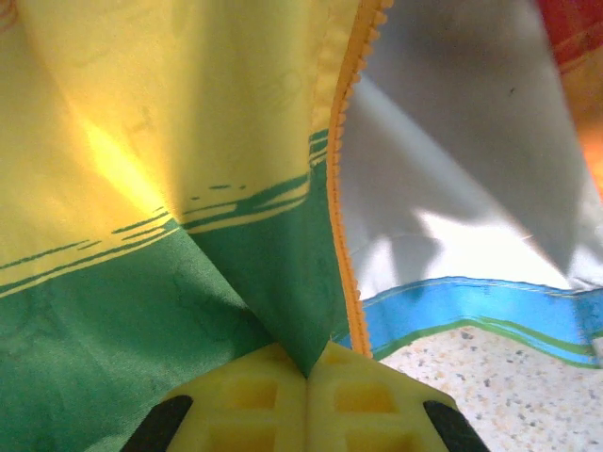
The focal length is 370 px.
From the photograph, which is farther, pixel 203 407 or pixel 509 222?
pixel 509 222

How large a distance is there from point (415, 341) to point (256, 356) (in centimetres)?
8.2

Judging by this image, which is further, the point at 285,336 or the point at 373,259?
the point at 373,259

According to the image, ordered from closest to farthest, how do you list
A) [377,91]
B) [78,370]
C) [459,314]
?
[78,370]
[377,91]
[459,314]

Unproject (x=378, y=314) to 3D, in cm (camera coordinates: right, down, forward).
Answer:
(2.7, 3.2, 13.0)

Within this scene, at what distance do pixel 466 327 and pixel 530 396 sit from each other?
0.05 meters

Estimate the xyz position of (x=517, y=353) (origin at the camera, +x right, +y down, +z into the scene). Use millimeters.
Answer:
(96, 57, 161)

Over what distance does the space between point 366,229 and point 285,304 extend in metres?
0.06

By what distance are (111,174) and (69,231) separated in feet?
0.06

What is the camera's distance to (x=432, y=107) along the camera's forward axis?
0.393 ft

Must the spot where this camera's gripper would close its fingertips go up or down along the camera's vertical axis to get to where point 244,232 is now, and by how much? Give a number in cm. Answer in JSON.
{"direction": "up", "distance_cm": 3.3}

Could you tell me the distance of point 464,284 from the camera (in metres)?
0.14

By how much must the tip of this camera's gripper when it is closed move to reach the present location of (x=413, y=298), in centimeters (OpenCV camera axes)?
(4.0, -0.8, 4.1)

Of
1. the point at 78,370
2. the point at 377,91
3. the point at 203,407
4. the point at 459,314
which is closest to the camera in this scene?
the point at 203,407

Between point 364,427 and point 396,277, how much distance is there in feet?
0.26

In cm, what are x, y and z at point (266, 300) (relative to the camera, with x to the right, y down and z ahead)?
(-0.7, 1.5, 7.5)

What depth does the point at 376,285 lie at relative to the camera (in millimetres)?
129

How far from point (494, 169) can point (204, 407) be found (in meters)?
0.12

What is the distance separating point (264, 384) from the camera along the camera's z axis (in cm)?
7.2

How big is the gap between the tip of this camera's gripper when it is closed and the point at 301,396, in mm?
28

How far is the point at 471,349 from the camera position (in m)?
0.15

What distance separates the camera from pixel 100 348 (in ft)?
0.29

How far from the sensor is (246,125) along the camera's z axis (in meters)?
0.07

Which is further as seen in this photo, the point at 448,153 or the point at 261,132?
the point at 448,153

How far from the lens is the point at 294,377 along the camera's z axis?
0.236 ft

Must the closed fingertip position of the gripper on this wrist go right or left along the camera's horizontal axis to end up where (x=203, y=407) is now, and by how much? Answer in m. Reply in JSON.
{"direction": "left", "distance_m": 0.018}

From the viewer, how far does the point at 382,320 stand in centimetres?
13.1
